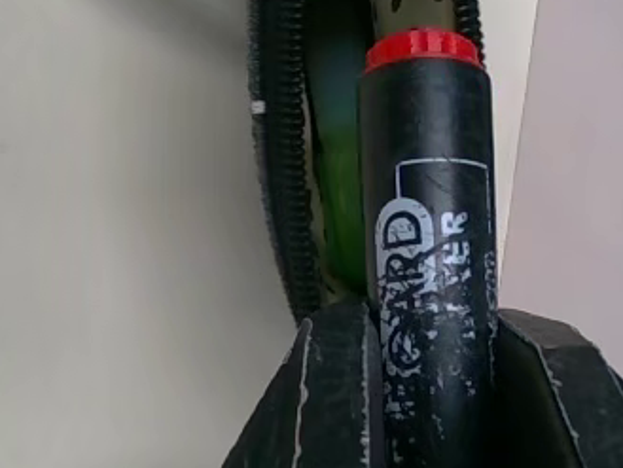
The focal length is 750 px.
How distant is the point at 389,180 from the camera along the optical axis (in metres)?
0.09

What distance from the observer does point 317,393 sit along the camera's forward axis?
70mm

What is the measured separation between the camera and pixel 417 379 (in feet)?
0.28

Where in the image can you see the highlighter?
(336, 177)

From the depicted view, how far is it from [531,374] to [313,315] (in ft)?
0.08

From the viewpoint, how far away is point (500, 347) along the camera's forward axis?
3.48 inches

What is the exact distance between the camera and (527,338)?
81 millimetres

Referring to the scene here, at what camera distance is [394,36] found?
0.10 meters

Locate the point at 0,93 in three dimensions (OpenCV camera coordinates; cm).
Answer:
(-5.8, -2.6, 14.4)

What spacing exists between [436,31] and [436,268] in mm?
31

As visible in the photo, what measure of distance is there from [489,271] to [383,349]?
0.02 m

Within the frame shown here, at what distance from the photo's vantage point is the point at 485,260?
0.09m

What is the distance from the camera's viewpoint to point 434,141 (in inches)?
3.63

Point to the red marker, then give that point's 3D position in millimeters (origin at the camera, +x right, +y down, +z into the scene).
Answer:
[428, 262], at (14, 3, 89)

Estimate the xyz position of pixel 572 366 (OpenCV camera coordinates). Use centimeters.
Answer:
(2.6, 1.3, 7.2)
